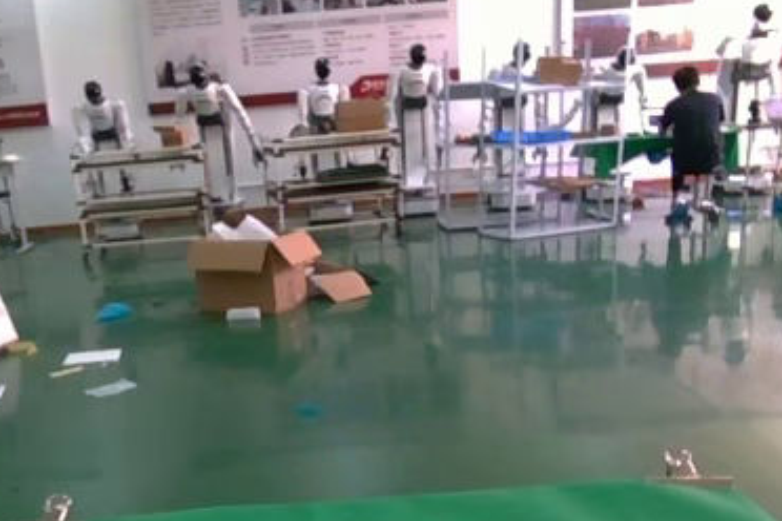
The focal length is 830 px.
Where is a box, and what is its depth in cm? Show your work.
Position in the image: (238, 276)
Opposite edges: (196, 280), (305, 271)
Span in the image = √((305 - 196)² + (280 - 271)²) = 109 px
Physical span ≈ 59.9 cm
Depth = focal length · physical span / span in the image = 830 · 59.9 / 109 = 456.1 cm
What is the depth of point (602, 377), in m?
3.486
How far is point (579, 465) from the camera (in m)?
2.724
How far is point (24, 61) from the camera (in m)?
6.518
